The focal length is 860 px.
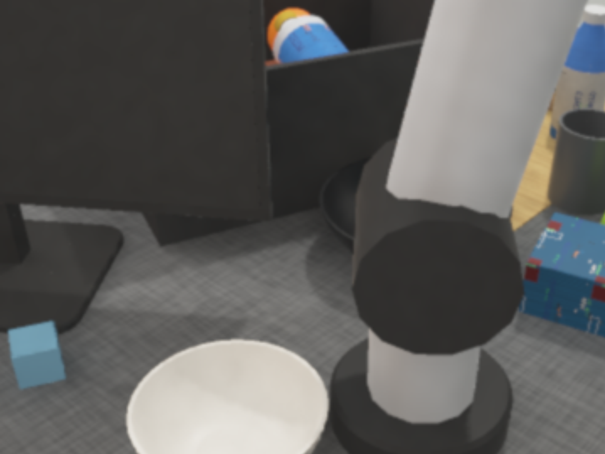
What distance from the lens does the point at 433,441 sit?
61.6 cm

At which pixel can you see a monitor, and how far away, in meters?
(39, 63), 0.719 meters

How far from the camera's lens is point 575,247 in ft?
2.550

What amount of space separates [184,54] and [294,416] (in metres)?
0.297

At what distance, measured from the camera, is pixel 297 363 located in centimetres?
66.5

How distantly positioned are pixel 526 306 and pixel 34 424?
17.19 inches

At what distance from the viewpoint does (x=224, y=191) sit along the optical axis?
2.496ft

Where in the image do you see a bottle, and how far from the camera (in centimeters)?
[585, 68], 100.3 centimeters

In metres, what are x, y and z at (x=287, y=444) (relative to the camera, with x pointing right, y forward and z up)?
(-0.011, 0.653, -0.166)

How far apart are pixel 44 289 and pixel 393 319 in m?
0.397

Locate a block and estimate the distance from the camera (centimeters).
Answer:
[36,355], 70.8 centimeters

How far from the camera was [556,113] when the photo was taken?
105.7 centimetres

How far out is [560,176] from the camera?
0.921 meters

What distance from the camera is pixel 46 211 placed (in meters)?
0.951

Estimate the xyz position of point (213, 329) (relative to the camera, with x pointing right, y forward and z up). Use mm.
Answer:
(-80, 780, -93)

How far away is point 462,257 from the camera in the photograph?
525mm
